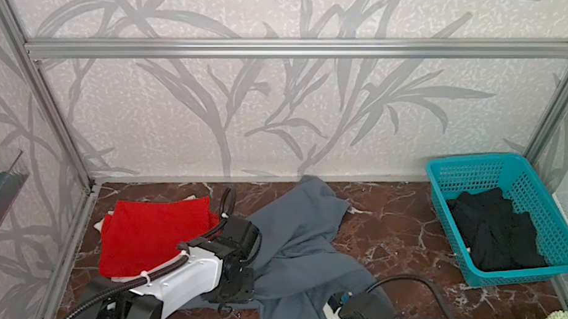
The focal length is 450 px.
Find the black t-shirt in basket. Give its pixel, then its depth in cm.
(495, 237), 105.1 cm
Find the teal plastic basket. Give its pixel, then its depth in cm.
(503, 224), 110.8 cm
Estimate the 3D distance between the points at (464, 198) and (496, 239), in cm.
17.0
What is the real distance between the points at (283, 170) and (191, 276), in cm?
68.9
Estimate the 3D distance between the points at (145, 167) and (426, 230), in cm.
77.0
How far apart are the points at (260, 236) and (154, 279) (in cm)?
29.6
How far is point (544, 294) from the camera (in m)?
1.024
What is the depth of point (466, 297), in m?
1.010
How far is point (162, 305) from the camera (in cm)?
51.8
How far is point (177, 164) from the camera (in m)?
1.247
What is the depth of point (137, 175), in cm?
127.9
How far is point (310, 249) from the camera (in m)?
1.080
